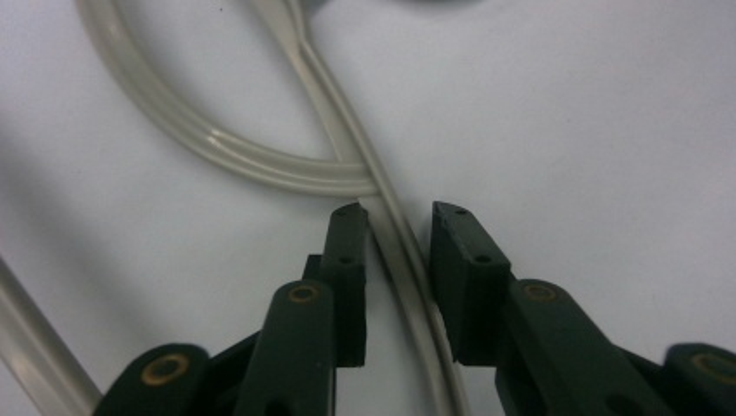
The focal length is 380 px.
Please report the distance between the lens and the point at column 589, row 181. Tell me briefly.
I'd say 0.097m.
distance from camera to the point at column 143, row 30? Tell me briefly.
Somewhere near 0.092m.
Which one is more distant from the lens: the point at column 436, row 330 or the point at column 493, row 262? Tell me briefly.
The point at column 436, row 330 is further away.
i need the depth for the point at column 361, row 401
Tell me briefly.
0.097m, roughly.
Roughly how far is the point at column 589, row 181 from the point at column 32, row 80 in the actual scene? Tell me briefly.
About 0.140m, straight-line.
